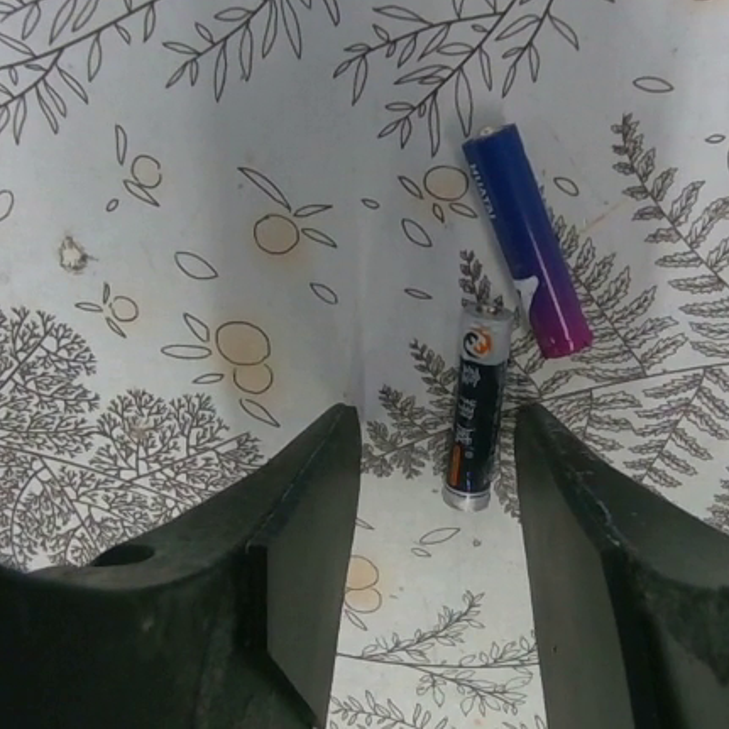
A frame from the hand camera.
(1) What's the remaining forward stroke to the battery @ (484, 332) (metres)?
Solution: 0.008
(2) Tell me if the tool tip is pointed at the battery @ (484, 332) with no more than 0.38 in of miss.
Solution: no
